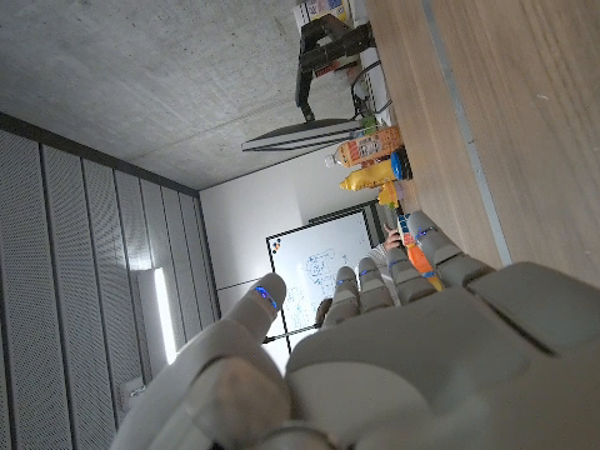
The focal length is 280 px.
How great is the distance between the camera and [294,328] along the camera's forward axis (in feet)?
6.512

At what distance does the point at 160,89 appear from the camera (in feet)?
4.621

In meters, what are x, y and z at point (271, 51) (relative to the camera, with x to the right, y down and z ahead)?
(-0.124, -0.731, 1.326)

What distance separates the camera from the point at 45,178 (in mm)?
1459

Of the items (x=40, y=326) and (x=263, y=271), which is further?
(x=263, y=271)

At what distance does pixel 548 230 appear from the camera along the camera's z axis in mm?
170

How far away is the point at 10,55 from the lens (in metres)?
1.118

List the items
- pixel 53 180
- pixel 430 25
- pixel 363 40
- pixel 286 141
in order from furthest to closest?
pixel 53 180, pixel 286 141, pixel 363 40, pixel 430 25

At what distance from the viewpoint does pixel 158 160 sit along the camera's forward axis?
200.1 cm

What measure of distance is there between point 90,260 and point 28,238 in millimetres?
275

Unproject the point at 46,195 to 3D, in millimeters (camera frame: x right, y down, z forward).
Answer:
(-1224, -127, 1440)

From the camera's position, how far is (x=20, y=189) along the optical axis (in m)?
1.348

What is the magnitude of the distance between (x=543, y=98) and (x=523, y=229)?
0.089 metres

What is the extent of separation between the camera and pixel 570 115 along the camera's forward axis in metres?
0.134

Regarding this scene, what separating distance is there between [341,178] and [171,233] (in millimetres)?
1386

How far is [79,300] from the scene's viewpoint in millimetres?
1429

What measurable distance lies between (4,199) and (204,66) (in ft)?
3.294

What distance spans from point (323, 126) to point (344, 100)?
1.103m

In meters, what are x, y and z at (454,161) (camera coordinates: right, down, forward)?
(0.174, -0.065, 0.304)

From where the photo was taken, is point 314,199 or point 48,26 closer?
point 48,26

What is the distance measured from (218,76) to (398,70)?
1.167 metres

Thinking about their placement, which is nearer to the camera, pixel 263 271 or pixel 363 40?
pixel 363 40

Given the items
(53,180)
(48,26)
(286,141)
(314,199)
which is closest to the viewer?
(286,141)
